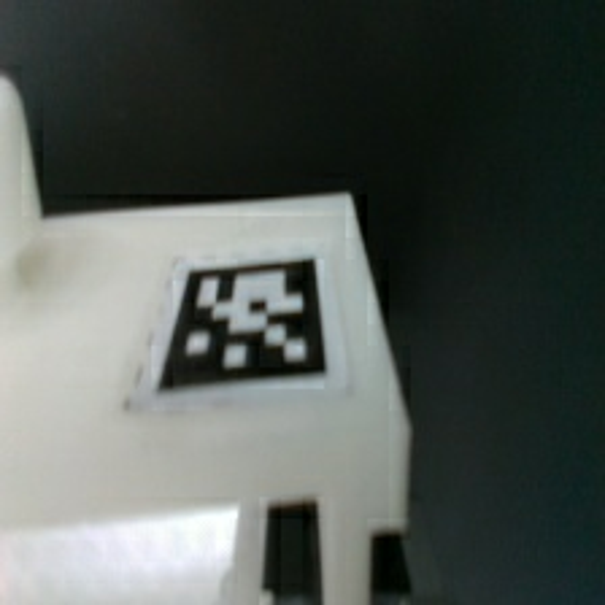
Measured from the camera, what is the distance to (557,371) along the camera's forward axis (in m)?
0.107

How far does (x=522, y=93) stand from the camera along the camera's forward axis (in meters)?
0.090

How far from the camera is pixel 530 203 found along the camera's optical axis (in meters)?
0.096

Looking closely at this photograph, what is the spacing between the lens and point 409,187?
9.4 cm

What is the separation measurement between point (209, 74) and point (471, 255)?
6.2 centimetres

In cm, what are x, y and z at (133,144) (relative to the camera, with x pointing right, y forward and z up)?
(-3.6, 9.0, 1.8)

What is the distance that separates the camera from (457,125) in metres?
0.091

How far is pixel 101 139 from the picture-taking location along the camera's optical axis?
90 millimetres

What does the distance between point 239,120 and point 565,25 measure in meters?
0.068

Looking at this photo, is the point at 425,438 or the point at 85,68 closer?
the point at 85,68

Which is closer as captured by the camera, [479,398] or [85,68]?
[85,68]

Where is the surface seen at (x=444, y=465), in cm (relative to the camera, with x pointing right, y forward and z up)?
(3.6, 11.2, -2.5)

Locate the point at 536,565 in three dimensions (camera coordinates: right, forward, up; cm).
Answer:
(6.5, 12.2, -4.3)

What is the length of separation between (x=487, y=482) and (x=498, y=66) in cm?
6.1

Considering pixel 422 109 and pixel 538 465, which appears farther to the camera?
pixel 538 465

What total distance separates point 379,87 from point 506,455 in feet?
0.213

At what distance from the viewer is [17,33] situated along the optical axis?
0.084m

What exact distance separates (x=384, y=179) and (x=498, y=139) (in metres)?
0.025

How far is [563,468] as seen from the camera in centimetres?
11.4

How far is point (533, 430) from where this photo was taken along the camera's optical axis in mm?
111
